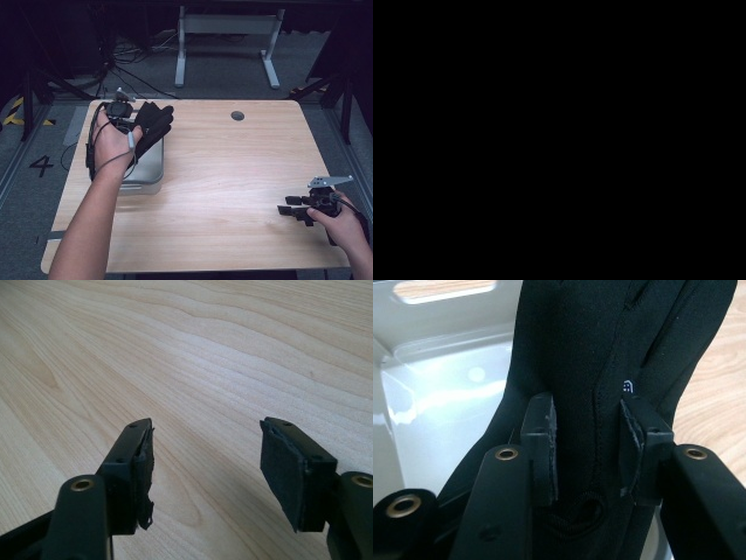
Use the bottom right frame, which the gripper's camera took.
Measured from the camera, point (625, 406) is 0.097 metres away.
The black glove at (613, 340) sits 0.100 metres from the camera.
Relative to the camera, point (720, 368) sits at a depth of 0.321 metres.
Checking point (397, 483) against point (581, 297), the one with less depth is point (581, 297).
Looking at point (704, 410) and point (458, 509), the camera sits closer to point (458, 509).
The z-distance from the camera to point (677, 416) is 0.295 metres.
